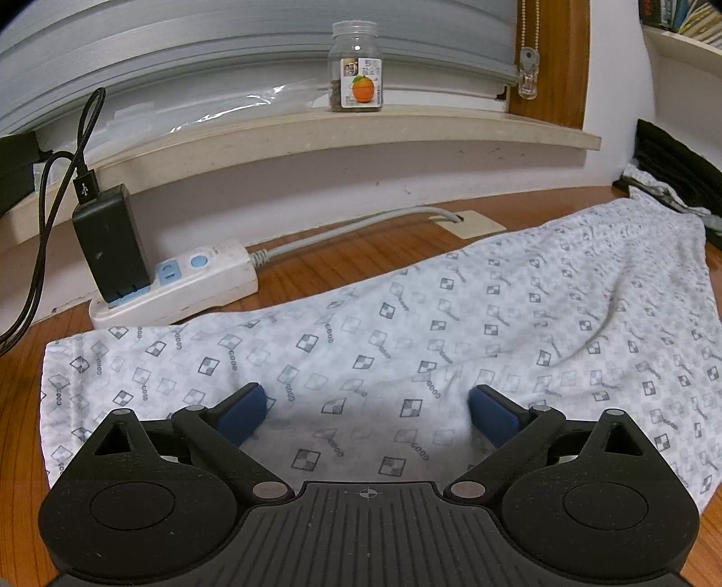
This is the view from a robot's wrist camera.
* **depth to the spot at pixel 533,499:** 5.2 cm
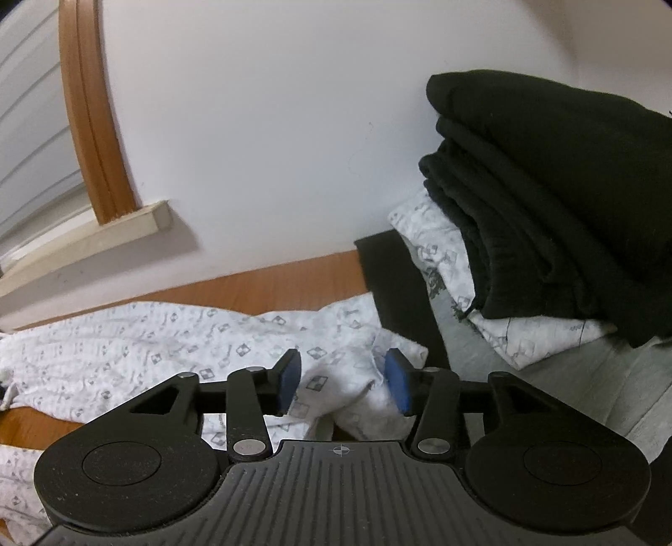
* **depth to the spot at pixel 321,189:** 33.9 cm
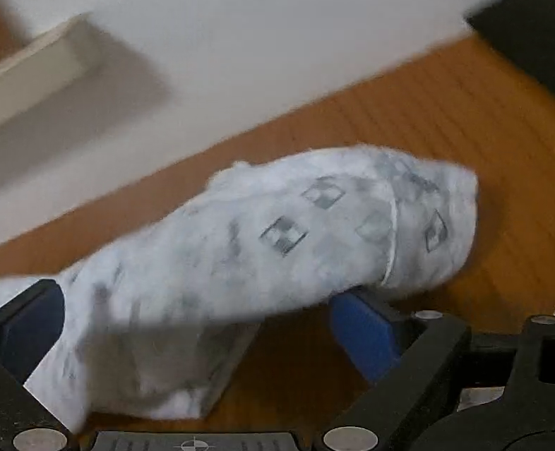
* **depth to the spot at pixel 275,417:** 17.1 cm
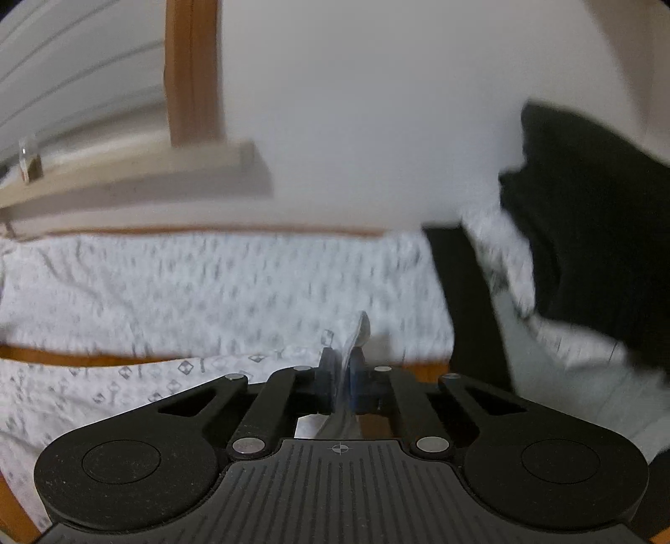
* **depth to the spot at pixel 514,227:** 28.9 cm
